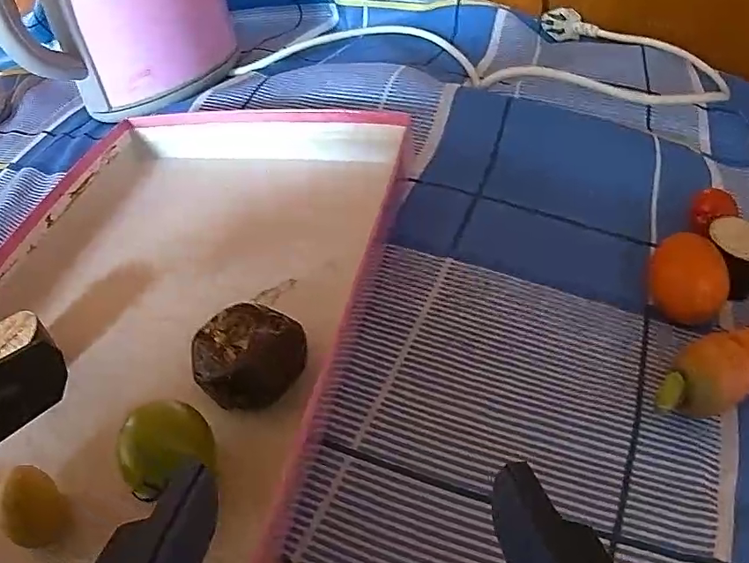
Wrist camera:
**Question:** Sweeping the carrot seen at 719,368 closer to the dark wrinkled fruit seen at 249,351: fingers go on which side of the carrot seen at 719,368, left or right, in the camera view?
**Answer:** right

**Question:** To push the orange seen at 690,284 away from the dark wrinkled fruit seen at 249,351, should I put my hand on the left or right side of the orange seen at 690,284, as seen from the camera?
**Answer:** left

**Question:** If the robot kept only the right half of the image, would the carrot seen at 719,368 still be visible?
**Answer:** yes

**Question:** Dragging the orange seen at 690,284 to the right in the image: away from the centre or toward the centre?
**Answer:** away from the centre

